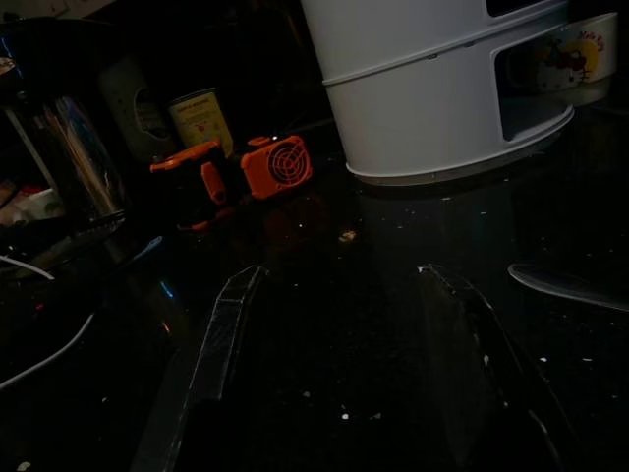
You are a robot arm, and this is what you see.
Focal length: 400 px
- How far away does point x=368, y=328 sit from the point where this was shot?
- Roughly 201 millimetres
- From the camera, how far is point x=362, y=295?
- Roughly 229 millimetres
- Which one is more distant from the lens: point x=124, y=126 or point x=324, y=65?
- Point x=124, y=126
